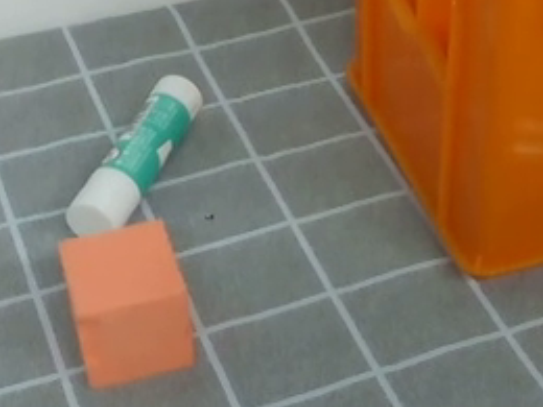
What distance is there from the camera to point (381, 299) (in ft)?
1.50

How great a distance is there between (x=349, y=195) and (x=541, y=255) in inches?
3.30

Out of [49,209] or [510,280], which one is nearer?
[510,280]

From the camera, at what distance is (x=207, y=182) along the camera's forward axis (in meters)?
0.51

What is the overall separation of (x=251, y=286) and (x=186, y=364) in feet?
0.14

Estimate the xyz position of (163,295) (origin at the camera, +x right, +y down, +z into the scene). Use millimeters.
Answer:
(-35, 30, 412)

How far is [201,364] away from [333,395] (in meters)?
0.05

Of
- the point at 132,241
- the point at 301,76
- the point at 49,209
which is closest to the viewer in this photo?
the point at 132,241

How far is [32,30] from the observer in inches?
23.44

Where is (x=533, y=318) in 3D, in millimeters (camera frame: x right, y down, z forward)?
(94, 41, 449)

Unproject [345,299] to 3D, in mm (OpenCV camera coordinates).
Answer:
(27, 35, 459)

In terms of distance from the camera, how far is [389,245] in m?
0.48

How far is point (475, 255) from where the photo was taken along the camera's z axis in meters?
0.45

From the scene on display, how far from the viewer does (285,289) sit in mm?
465

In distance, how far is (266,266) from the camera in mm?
474

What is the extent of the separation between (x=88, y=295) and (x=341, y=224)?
0.12 meters

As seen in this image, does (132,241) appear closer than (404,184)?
Yes

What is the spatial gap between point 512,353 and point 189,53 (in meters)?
0.22

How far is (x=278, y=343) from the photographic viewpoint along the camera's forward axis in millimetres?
445

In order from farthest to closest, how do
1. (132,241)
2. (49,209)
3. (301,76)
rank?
(301,76) → (49,209) → (132,241)

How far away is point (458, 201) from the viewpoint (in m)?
0.45

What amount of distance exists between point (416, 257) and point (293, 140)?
0.280ft

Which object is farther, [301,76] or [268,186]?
[301,76]
